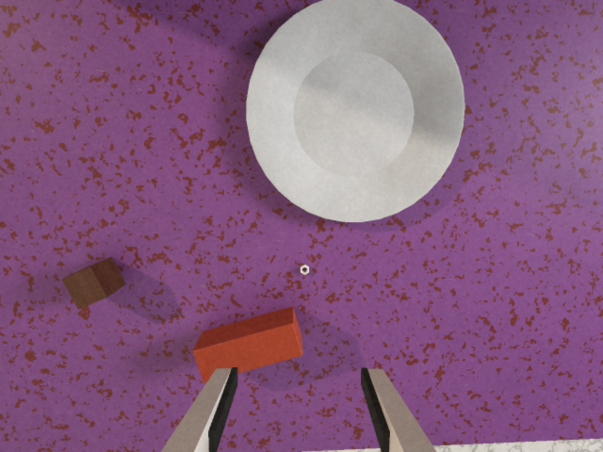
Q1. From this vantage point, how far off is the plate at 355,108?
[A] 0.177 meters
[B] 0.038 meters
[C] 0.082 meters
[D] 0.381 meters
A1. [D] 0.381 meters

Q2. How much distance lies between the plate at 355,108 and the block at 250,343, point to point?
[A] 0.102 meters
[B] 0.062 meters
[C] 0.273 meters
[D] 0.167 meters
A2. [C] 0.273 meters

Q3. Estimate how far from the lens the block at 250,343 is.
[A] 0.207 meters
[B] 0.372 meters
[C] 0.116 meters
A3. [B] 0.372 meters

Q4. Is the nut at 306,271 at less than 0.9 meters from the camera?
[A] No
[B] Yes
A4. [B] Yes

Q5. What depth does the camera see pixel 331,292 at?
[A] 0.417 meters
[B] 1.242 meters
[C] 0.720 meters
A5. [A] 0.417 meters

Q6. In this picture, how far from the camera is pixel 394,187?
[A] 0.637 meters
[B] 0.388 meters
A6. [B] 0.388 meters

